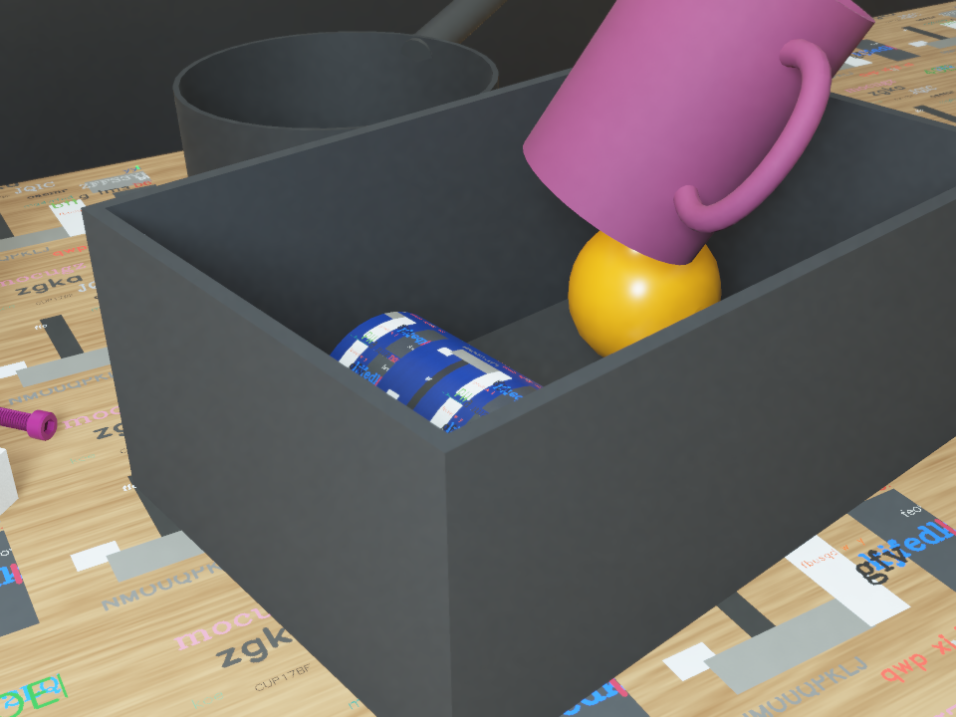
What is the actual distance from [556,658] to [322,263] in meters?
0.206

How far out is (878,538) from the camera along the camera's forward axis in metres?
0.447

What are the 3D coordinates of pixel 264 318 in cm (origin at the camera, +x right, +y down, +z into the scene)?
(-6.2, -1.2, 34.9)

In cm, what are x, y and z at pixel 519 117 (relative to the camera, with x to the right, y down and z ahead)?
(1.9, -10.8, 53.7)

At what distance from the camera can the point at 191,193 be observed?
0.440 metres

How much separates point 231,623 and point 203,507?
4.4cm

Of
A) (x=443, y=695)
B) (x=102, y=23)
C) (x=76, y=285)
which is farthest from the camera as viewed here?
(x=102, y=23)

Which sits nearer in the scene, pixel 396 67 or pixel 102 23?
pixel 396 67

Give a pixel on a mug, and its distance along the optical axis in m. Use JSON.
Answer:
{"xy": [689, 115], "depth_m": 0.437}

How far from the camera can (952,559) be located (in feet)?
1.433

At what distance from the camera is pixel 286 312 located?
0.491 metres

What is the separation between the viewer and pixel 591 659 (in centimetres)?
37.3

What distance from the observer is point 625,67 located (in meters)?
0.443

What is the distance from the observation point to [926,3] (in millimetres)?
1508

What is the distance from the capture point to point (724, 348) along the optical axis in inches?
13.99

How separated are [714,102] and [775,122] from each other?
2.8 centimetres

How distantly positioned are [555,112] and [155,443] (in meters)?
0.199

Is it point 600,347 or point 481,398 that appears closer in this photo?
point 481,398
